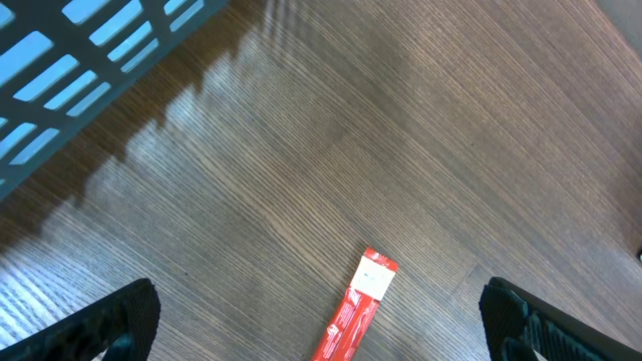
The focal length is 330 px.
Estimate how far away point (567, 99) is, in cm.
31.1
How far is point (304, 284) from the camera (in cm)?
25.0
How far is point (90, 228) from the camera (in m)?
0.220
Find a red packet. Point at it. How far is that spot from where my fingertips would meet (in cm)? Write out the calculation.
Where the fingertips would meet: at (318, 296), depth ≈ 9.5 cm
Red packet: at (375, 272), depth ≈ 25.5 cm
Forward = object depth − fingertip depth = 25.5 − 9.5 = 16.0 cm
Right of the fingertips ≈ 4.3 cm
Down from the fingertips ≈ 3.7 cm
Distance = √(forward² + right² + down²) = √(16.0² + 4.3² + 3.7²) = 17.0 cm
